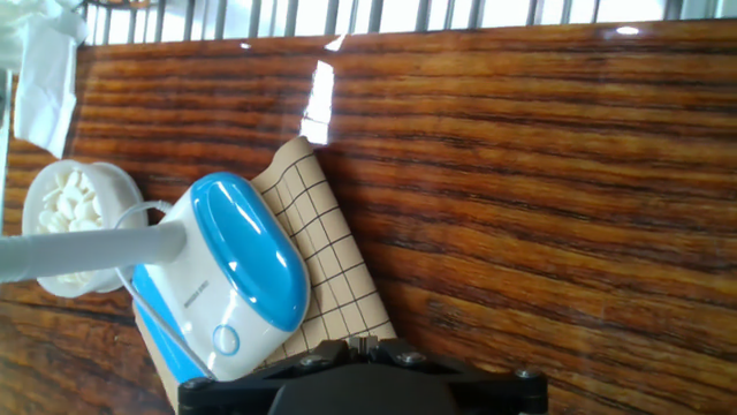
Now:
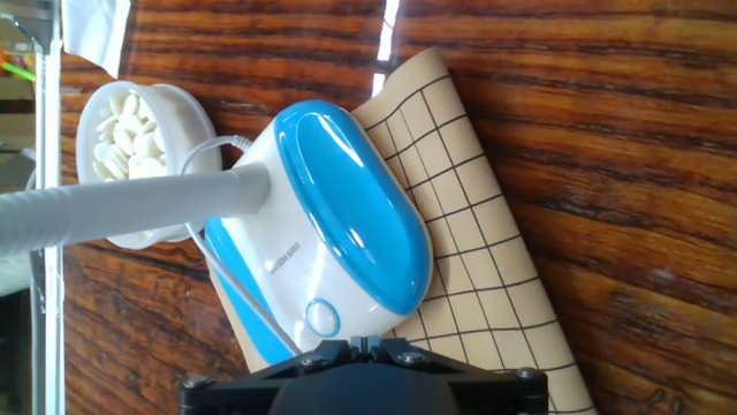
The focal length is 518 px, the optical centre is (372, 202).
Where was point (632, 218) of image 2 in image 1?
[435, 247]
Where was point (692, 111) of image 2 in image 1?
[462, 175]
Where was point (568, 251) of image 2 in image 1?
[399, 274]
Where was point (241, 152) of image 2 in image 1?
[163, 214]
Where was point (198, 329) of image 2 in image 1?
[124, 368]
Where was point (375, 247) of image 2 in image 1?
[267, 280]
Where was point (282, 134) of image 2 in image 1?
[196, 198]
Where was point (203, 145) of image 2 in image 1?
[132, 208]
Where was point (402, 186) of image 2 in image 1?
[288, 233]
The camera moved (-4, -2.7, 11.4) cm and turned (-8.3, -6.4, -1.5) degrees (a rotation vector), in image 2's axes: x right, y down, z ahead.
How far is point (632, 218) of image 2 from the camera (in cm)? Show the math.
Match in image 1: (435, 247)
Lens distortion: small
Corrected for the turn = (435, 247) rotated by (8.3, 6.4, 1.5) degrees = (494, 174)
Disparity in x = 494 - 632 = -138 px
Pixels from centre = 494 - 372 = 122 px
Depth = (focal length · move right - pixels from centre · move ahead) / disparity = (518 · (-4) - 122 · 11.4) / (-138) = (-2072 - 1390.8) / (-138) = -3462.8 / (-138) = 25.1 cm
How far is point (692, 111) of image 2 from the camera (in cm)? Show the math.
Match in image 1: (462, 175)
Lens distortion: small
Corrected for the turn = (462, 175) rotated by (8.3, 6.4, 1.5) degrees = (527, 100)
Disparity in x = 527 - 692 = -165 px
Pixels from centre = 527 - 372 = 155 px
Depth = (focal length · move right - pixels from centre · move ahead) / disparity = (518 · (-4) - 155 · 11.4) / (-165) = (-2072 - 1767) / (-165) = -3839 / (-165) = 23.3 cm
